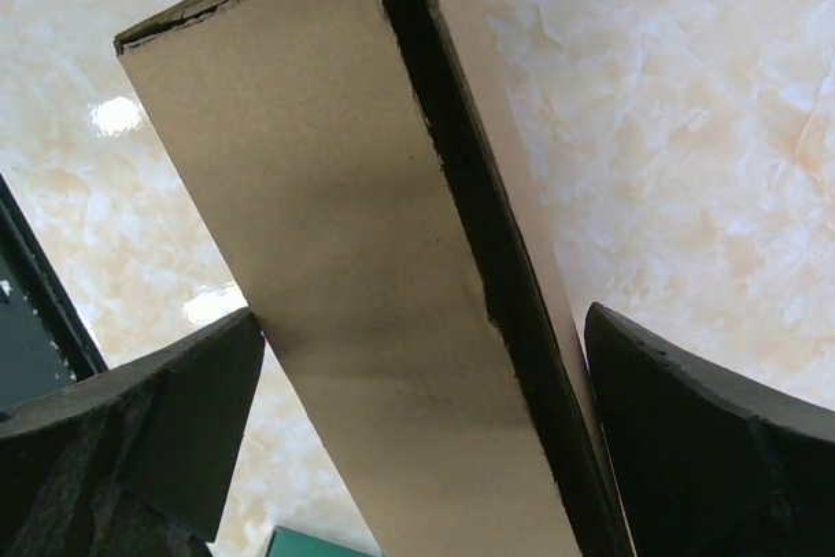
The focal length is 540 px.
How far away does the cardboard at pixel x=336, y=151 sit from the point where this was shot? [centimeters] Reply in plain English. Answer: Depth: 11.7 cm.
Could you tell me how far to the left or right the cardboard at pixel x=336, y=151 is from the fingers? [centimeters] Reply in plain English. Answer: Best guess: 1.9 cm to the left.
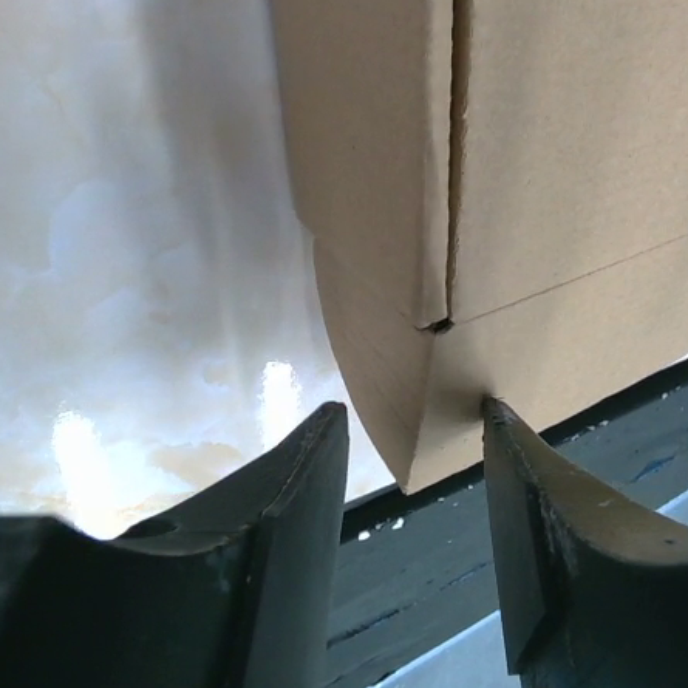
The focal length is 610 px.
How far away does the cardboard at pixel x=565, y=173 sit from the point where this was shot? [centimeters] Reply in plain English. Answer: Depth: 11.4 cm.
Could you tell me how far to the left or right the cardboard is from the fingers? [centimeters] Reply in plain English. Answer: Best guess: 2.8 cm to the right.
